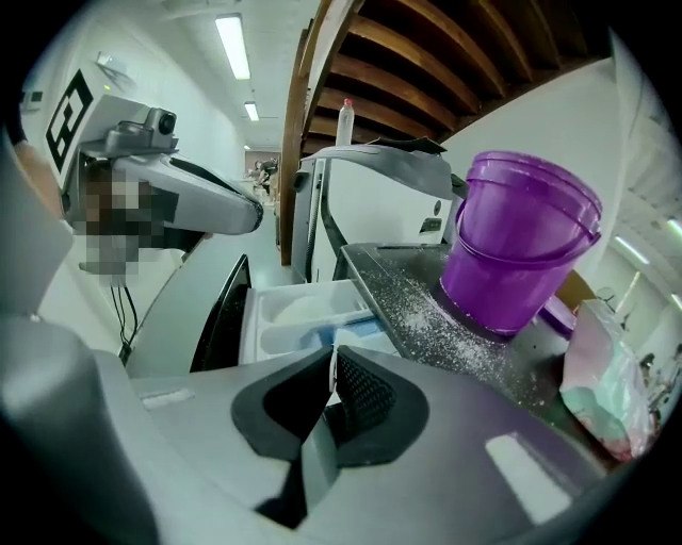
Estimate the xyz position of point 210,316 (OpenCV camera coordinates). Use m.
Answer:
(-0.110, 0.043, 0.114)

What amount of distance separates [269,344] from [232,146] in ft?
15.918

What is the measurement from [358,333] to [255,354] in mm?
115

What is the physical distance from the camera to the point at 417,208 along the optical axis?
427 millimetres

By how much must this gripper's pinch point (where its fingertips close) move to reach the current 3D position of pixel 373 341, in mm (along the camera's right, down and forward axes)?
(47, 30, 63)

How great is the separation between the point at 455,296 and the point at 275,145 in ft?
16.925

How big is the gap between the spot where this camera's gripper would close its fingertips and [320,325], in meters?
0.082

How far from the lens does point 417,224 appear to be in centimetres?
45.7

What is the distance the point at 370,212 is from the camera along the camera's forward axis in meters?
0.442

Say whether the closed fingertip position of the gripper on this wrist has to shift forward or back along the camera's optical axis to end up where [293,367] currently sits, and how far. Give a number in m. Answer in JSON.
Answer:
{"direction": "back", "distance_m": 0.032}

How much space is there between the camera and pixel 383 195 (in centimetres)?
40.6

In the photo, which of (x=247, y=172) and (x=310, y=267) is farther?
(x=247, y=172)

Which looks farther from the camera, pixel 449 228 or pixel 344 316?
pixel 449 228

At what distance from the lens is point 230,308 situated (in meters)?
0.150

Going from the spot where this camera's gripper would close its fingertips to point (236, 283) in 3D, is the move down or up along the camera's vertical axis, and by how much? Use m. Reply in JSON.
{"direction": "up", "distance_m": 0.034}

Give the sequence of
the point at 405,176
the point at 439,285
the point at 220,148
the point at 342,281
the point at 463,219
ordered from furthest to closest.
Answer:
the point at 220,148
the point at 405,176
the point at 342,281
the point at 439,285
the point at 463,219

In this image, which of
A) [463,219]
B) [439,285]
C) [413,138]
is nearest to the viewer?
[463,219]

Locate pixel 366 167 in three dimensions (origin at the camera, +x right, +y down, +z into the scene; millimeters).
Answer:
(76, -273, 396)

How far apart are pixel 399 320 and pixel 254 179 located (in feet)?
15.364

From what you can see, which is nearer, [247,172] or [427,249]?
[427,249]

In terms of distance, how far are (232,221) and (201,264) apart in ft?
7.149

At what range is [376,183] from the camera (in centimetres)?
39.7

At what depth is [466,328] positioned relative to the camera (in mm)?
128

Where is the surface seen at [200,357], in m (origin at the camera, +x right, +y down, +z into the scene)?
(-0.098, 0.064, 0.085)

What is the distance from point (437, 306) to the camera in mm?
153

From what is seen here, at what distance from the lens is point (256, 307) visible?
181 millimetres

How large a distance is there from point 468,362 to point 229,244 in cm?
265.6
